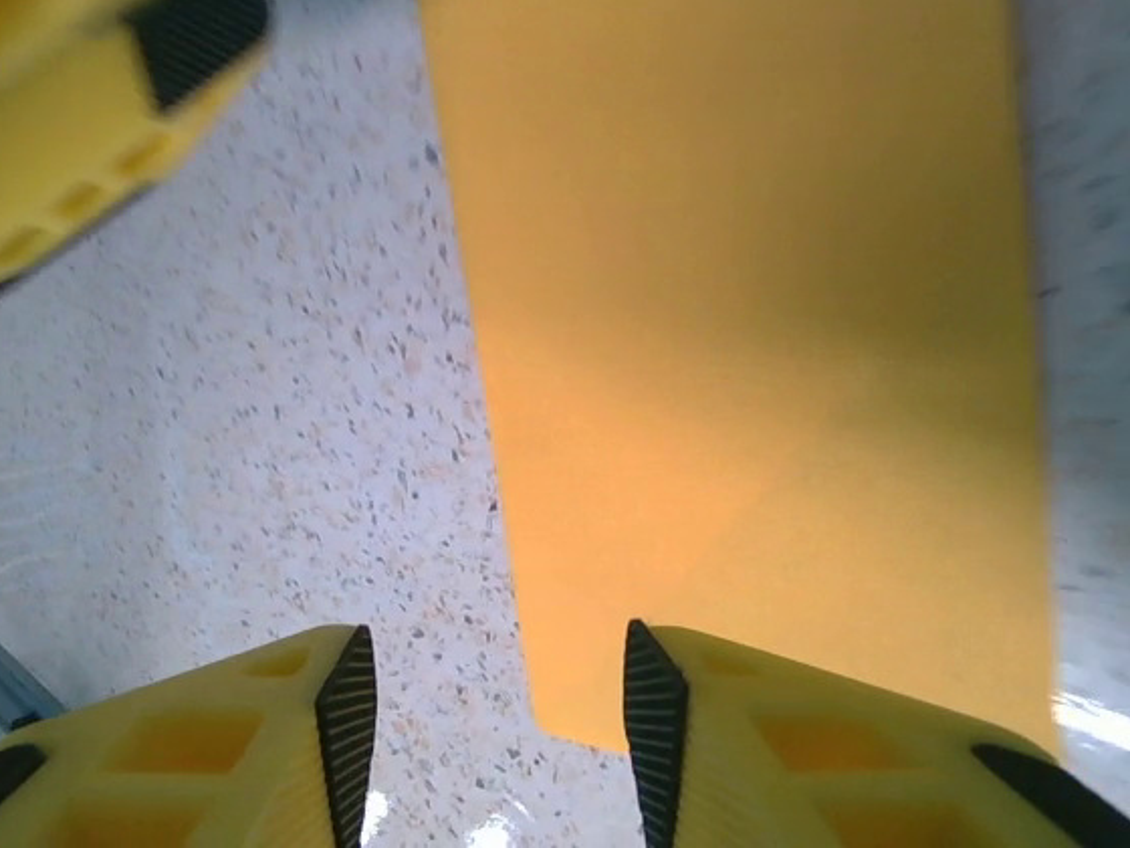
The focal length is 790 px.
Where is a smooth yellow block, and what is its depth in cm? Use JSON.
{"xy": [725, 95], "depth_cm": 13.0}
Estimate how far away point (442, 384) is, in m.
0.185
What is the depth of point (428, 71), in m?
0.174
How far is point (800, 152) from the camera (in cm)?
12.4
